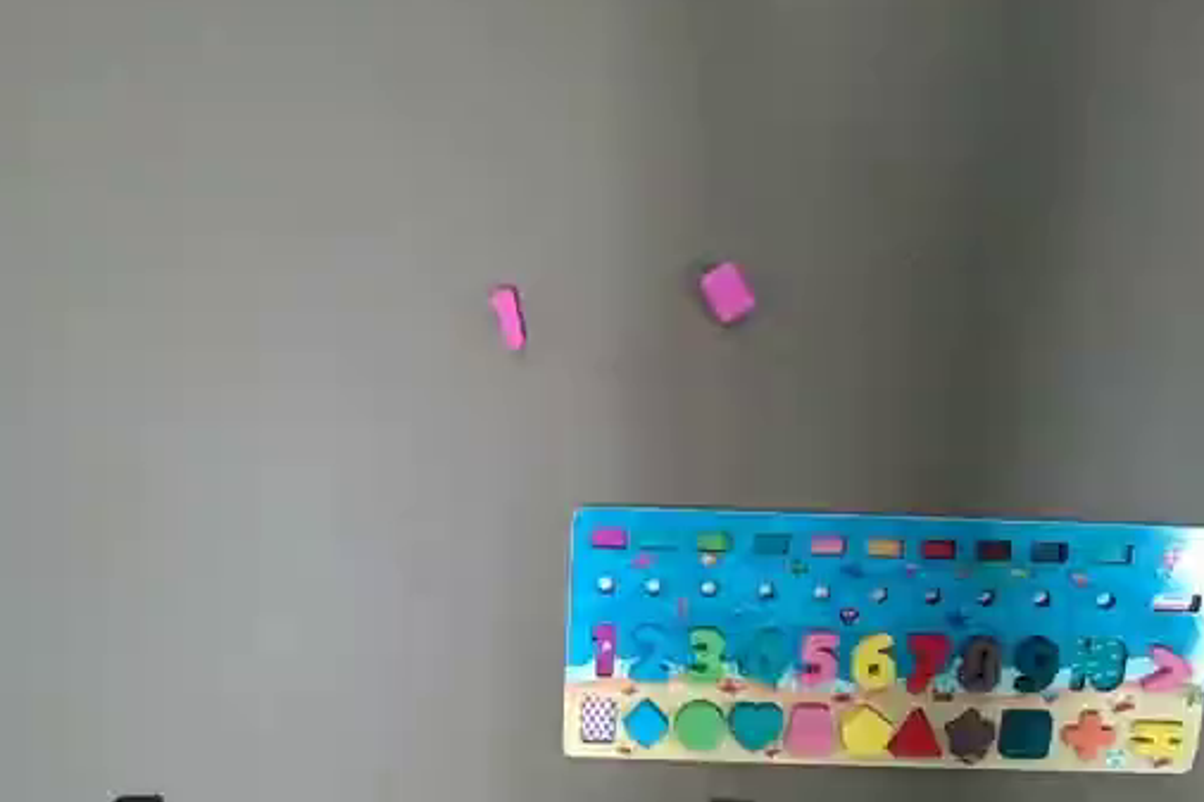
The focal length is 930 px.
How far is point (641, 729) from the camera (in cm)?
64.8
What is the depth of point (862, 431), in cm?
61.0
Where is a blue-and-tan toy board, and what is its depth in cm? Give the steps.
Pixel: (734, 634)
Endpoints: (894, 765), (902, 517)
Span in pixels = √((902 − 894)² + (765 − 517)²) = 248 px
Physical span ≈ 17.7 cm
Distance from the camera = focal length × physical span ÷ span in pixels = 930 × 17.7 ÷ 248 = 66.4 cm
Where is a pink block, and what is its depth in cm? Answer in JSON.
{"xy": [722, 286], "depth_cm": 58.4}
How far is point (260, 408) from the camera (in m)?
0.61
